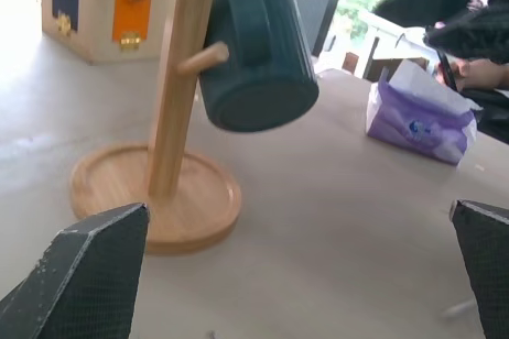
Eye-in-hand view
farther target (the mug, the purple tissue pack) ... purple tissue pack
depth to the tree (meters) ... 0.25
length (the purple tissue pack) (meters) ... 0.13
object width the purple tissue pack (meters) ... 0.09
